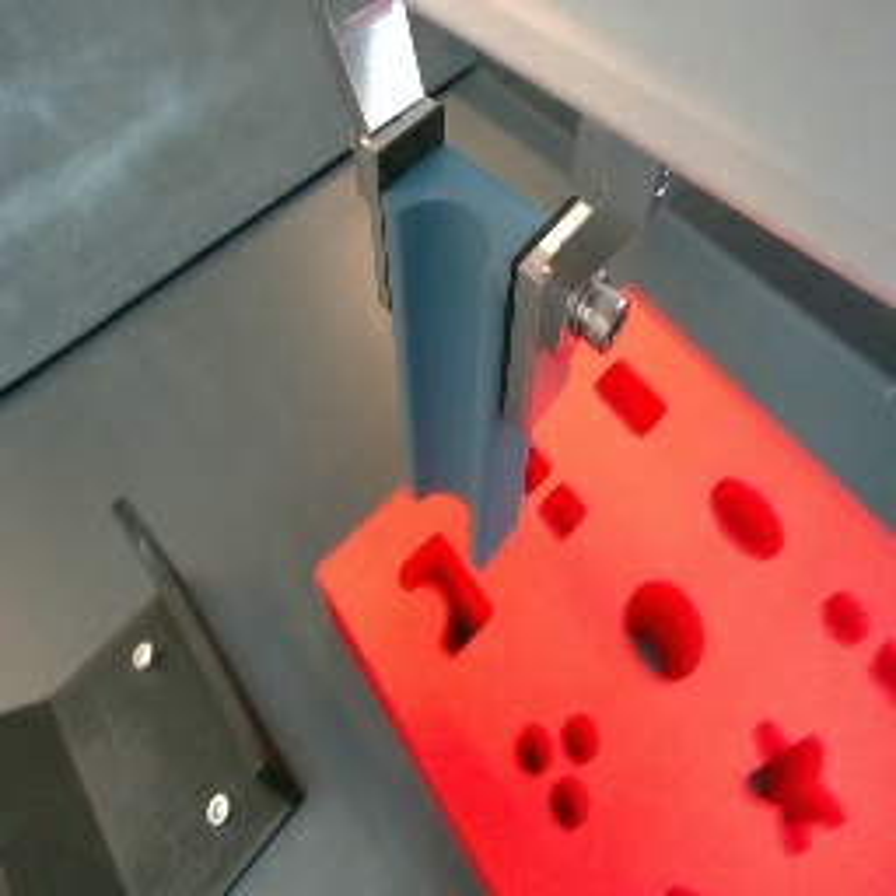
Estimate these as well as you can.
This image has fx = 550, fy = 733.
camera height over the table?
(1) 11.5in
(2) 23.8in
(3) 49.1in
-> (1) 11.5in
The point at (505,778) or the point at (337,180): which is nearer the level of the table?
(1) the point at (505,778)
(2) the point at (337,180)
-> (2) the point at (337,180)
